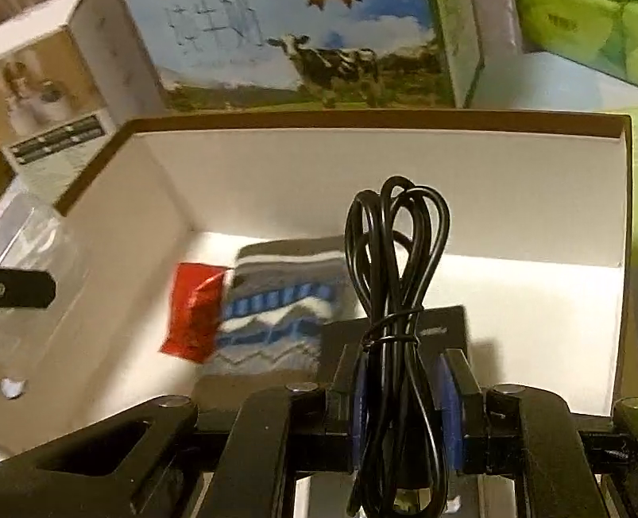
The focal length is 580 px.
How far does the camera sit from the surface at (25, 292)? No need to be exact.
Roughly 245 mm.
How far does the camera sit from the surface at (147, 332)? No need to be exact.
Roughly 429 mm.
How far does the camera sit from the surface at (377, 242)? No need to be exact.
Roughly 141 mm.
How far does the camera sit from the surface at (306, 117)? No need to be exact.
Roughly 345 mm.
